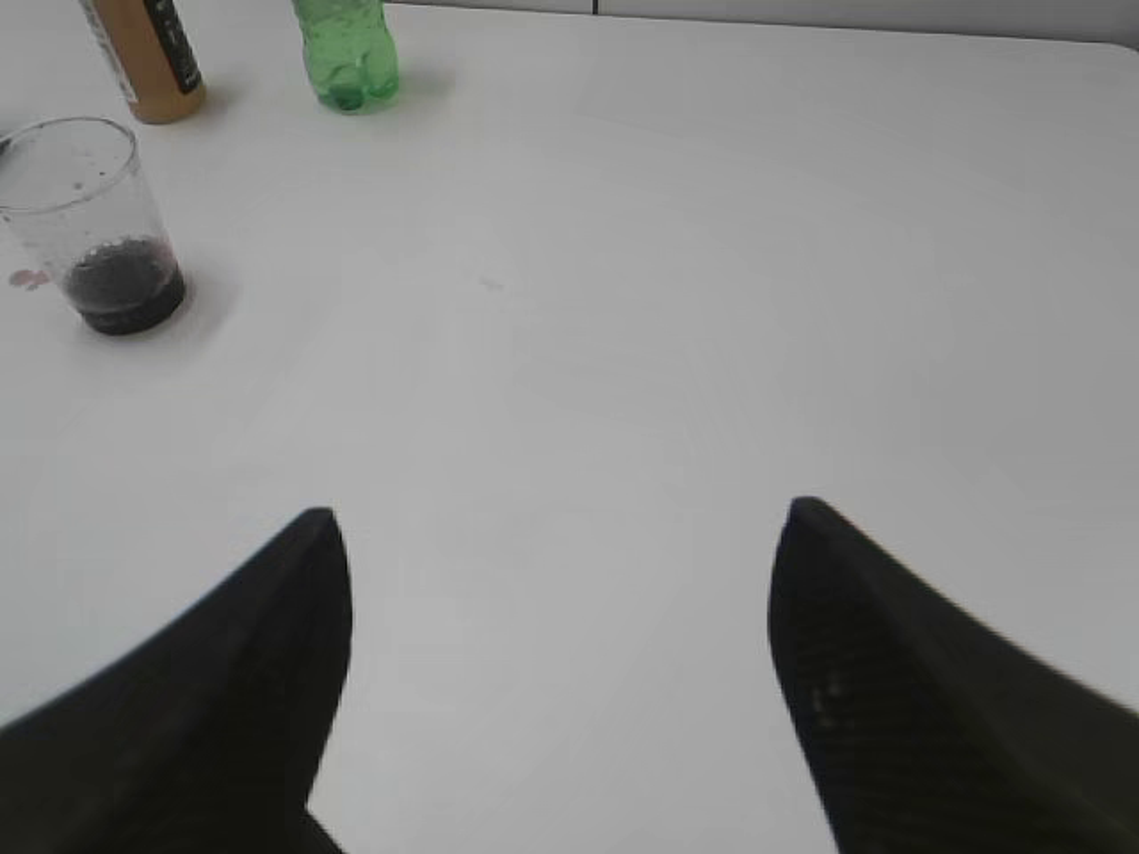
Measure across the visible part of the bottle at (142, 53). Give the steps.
Real size ≈ 4.8 cm
Endpoints: (113, 67), (184, 35)
Size in pixels = √((184 − 113)² + (67 − 35)²) = 78 px
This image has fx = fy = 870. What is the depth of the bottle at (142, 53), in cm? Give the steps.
Depth = focal length × real size / size in pixels = 870 × 4.8 / 78 = 53.5 cm
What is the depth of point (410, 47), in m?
0.63
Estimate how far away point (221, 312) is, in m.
0.47
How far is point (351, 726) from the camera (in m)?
0.32
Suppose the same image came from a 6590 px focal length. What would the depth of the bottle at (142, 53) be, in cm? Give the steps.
Depth = focal length × real size / size in pixels = 6590 × 4.8 / 78 = 405.5 cm
